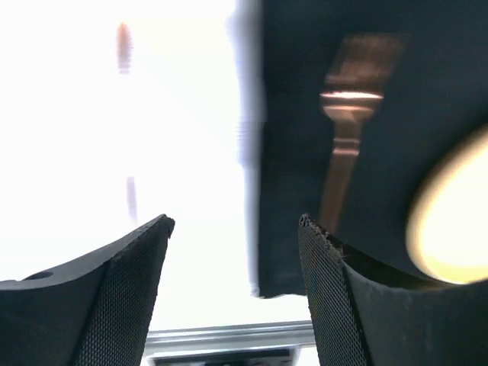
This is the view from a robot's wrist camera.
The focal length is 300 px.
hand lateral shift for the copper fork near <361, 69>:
right by 8.1 cm
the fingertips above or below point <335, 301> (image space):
above
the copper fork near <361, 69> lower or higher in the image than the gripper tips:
higher
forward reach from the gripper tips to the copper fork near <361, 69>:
9.8 cm
